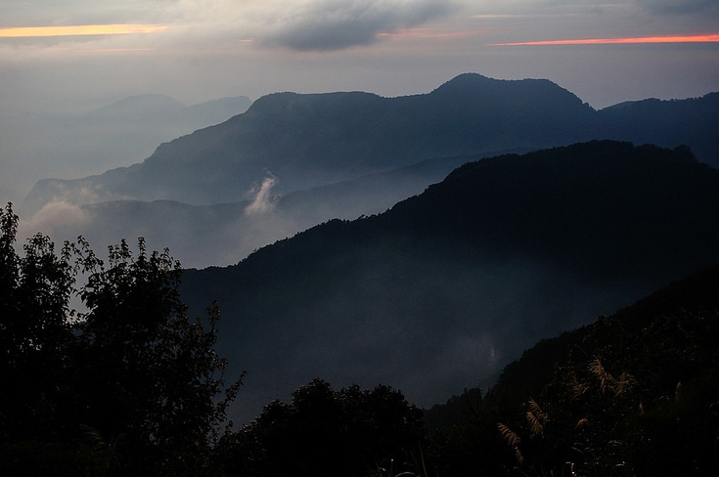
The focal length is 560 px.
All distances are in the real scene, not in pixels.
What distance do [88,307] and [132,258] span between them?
1.67 meters

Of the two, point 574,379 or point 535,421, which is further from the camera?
point 574,379

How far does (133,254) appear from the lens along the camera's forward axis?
15.1m

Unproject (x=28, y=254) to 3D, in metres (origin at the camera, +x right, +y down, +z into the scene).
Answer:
(-8.48, 0.41, 14.26)

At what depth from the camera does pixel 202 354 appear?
50.6 feet

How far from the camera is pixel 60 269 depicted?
14.3 metres

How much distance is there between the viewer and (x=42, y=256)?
14.3 m

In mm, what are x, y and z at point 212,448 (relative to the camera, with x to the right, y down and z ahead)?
(-4092, 5850, 15473)

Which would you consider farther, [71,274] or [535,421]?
[71,274]

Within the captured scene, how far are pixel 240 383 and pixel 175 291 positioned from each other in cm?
355

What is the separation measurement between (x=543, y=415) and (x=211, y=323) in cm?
931

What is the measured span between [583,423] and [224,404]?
384 inches

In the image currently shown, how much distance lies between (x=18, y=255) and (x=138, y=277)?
9.58 ft

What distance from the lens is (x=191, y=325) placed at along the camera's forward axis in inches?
611

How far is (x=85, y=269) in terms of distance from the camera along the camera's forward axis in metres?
15.4

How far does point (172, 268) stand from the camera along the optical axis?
16187mm

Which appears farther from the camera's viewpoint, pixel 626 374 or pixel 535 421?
pixel 626 374

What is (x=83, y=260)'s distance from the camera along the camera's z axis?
15118 mm

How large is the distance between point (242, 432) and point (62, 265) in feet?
25.0

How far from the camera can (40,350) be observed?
538 inches

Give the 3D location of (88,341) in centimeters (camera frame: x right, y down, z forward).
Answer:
(-700, 267, 1436)
